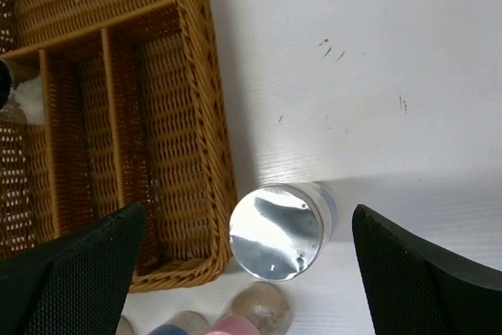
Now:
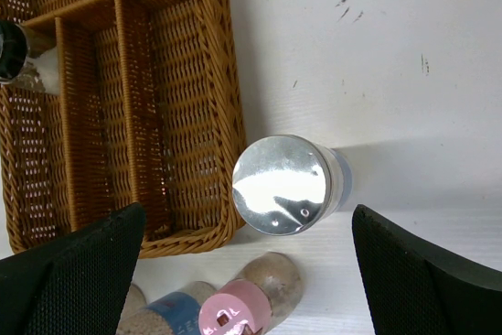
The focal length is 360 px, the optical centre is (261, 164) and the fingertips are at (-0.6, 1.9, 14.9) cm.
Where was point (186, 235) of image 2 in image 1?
[176, 269]
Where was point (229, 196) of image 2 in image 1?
[221, 232]
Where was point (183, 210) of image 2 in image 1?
[171, 241]
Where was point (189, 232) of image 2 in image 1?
[179, 264]
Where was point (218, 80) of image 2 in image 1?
[207, 117]
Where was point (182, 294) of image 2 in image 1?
[173, 327]
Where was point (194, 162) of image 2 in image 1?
[182, 194]
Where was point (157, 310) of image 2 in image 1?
out of view
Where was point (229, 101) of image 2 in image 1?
[217, 135]
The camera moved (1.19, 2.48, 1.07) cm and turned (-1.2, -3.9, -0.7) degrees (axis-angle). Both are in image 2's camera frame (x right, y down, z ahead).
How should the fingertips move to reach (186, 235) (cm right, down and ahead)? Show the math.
In image 1: (176, 269)
Lens distortion: small
Corrected for the turn = (176, 269) rotated by (1.2, 3.9, 0.7) degrees = (201, 259)
Parallax in y = 259 - 235 = 24 px
Pixels from centre = 259 - 164 = 95 px
Depth = (focal length * move down - pixels from centre * move ahead) / parallax = (360 * 2.48 - 95 * 1.07) / 24 = (892.8 - 101.65) / 24 = 791.15 / 24 = 33.0 cm
Right of the camera = (x - centre x) * depth / focal length = (186 - 261) * 33.0 / 360 = -6.9 cm
Down from the camera = (y - centre y) * depth / focal length = (235 - 164) * 33.0 / 360 = 6.5 cm
Offset = (right, down, depth) - fingertips = (-6.9, 6.5, 33.0) - (-0.6, 1.9, 14.9) = (-6.3, 4.6, 18.1) cm
Between the fingers? no
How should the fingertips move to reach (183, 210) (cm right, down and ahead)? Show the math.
In image 1: (171, 241)
Lens distortion: small
Corrected for the turn = (171, 241) rotated by (1.2, 3.9, 0.7) degrees = (196, 231)
Parallax in y = 231 - 210 = 21 px
Pixels from centre = 231 - 164 = 67 px
Depth = (focal length * move down - pixels from centre * move ahead) / parallax = (360 * 2.48 - 67 * 1.07) / 21 = (892.8 - 71.69) / 21 = 821.11 / 21 = 39.1 cm
Right of the camera = (x - centre x) * depth / focal length = (183 - 261) * 39.1 / 360 = -8.5 cm
Down from the camera = (y - centre y) * depth / focal length = (210 - 164) * 39.1 / 360 = 5.0 cm
Offset = (right, down, depth) - fingertips = (-8.5, 5.0, 39.1) - (-0.6, 1.9, 14.9) = (-7.9, 3.1, 24.2) cm
Between the fingers? no
